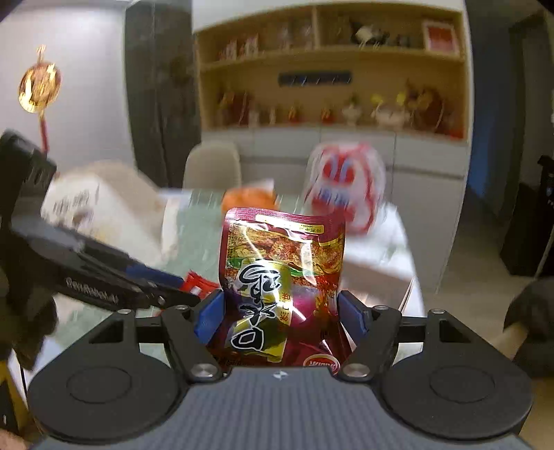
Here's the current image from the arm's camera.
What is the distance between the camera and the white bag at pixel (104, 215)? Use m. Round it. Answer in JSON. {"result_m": 0.5}
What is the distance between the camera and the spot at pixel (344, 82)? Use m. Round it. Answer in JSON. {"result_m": 1.4}
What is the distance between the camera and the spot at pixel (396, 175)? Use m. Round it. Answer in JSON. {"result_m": 1.3}
